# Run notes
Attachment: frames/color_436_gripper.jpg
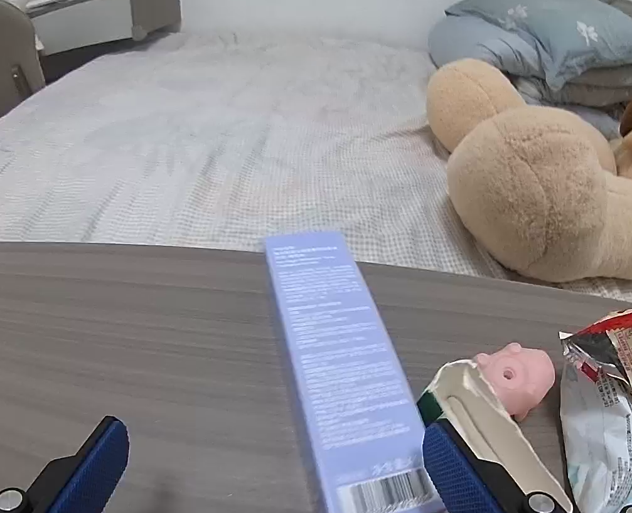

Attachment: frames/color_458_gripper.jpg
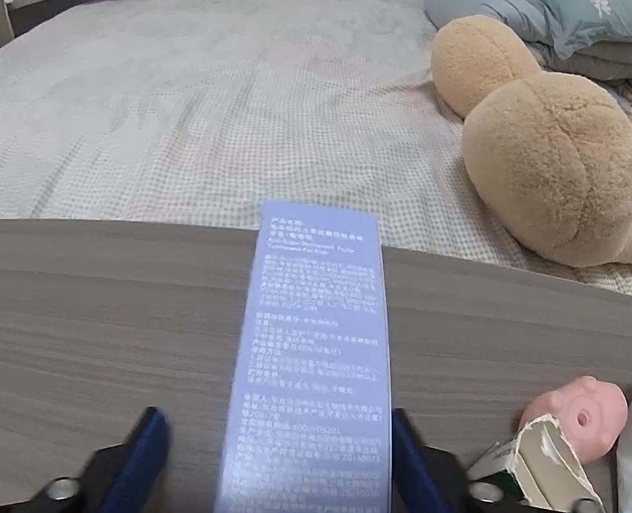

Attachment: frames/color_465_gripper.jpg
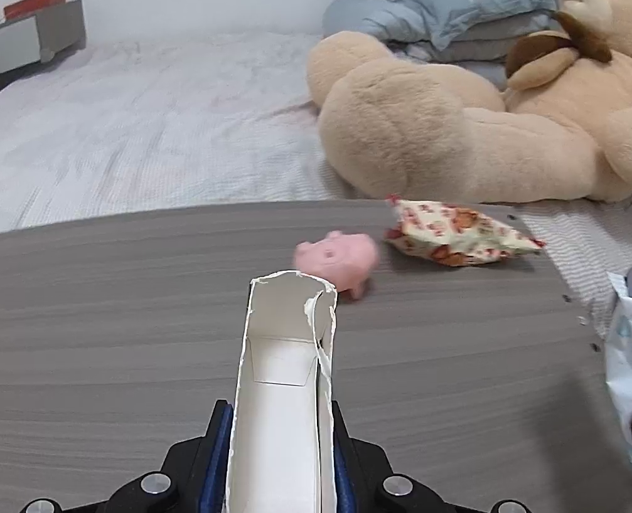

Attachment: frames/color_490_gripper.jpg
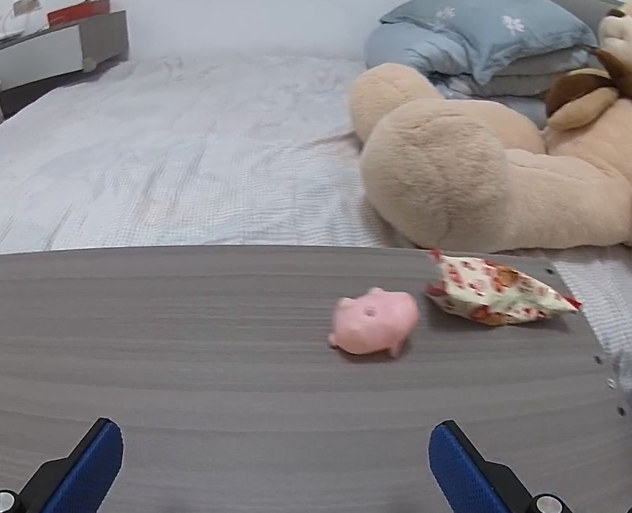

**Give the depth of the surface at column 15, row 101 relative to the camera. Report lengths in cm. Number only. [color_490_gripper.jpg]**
110.2

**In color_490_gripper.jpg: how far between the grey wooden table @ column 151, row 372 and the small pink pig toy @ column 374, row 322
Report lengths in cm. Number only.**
12.7

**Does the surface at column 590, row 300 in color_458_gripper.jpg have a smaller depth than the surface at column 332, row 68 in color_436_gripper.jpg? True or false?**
True.

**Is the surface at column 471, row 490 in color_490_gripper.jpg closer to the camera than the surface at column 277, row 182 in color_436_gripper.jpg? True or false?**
True.

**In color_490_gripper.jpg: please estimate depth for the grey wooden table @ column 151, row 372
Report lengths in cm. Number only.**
19.3

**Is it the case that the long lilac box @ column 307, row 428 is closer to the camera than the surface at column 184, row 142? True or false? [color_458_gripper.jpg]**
True.

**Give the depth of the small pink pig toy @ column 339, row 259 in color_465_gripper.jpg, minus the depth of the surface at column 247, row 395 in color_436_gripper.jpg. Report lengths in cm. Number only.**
4.4

